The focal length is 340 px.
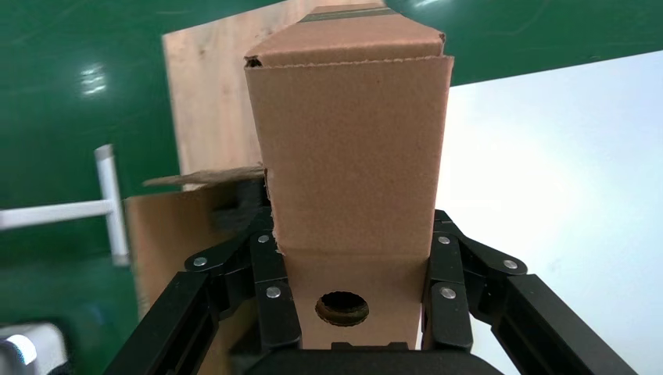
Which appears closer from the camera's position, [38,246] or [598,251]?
[598,251]

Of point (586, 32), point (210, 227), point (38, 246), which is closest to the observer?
point (586, 32)

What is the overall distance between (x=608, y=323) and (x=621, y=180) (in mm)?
219

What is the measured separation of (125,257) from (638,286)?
1.634 m

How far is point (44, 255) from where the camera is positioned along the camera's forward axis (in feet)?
5.068

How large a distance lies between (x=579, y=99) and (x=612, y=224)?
187 millimetres

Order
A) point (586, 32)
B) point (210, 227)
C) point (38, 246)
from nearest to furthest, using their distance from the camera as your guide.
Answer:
point (586, 32) < point (210, 227) < point (38, 246)

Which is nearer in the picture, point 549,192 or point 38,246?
point 549,192

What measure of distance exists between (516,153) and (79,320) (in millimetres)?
1928

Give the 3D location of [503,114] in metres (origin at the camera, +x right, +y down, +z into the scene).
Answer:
(0.248, -0.112, 0.490)

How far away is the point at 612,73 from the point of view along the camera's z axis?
45.0 cm

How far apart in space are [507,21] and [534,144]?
17.6 centimetres

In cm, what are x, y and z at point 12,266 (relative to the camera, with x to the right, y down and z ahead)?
(-151.5, 35.3, 160.1)

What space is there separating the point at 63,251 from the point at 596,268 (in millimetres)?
1899

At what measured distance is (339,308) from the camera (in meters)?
0.144

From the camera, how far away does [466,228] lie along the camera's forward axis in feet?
1.762

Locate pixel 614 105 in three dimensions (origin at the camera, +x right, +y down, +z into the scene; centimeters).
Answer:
(38.3, -11.7, 45.6)

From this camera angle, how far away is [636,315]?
0.501 m

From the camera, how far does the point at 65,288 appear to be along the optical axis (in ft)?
5.110

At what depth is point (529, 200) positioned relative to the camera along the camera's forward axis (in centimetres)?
50.6

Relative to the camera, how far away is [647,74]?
442mm

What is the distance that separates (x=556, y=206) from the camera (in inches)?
19.64

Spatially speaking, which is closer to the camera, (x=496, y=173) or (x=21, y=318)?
(x=496, y=173)
